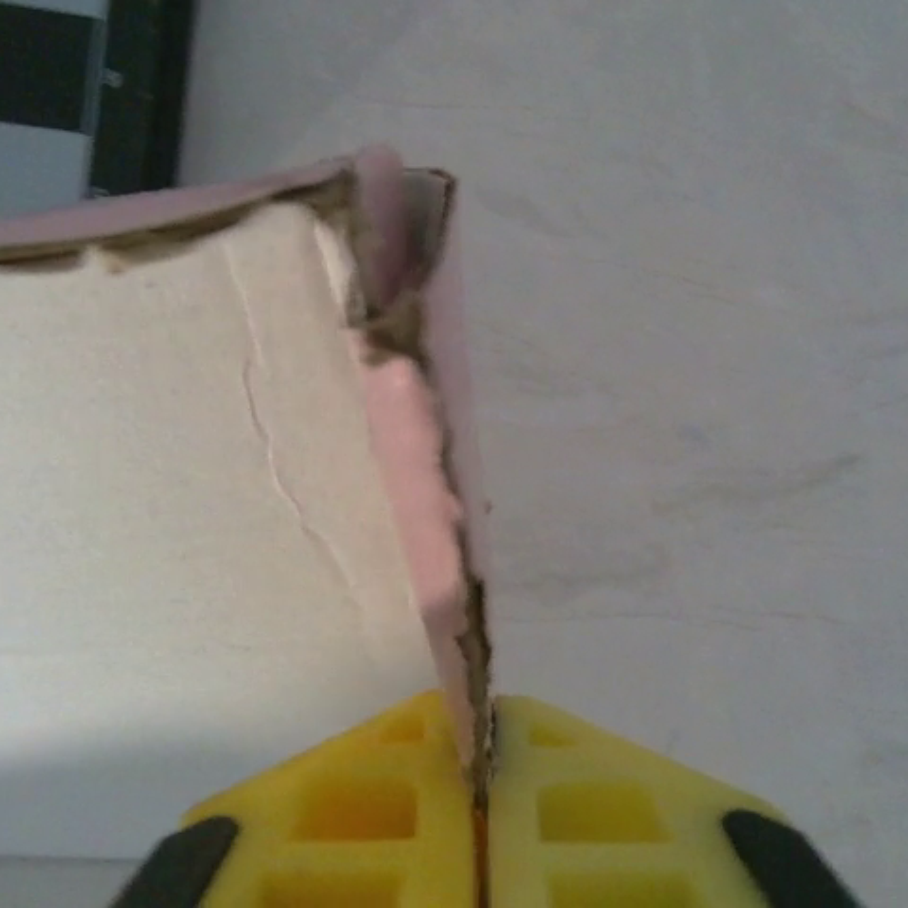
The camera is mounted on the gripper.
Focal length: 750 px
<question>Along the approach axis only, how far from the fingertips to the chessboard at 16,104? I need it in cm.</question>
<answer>approximately 19.3 centimetres</answer>
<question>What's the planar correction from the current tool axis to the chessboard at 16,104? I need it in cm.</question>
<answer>left 14.6 centimetres, then up 6.9 centimetres</answer>
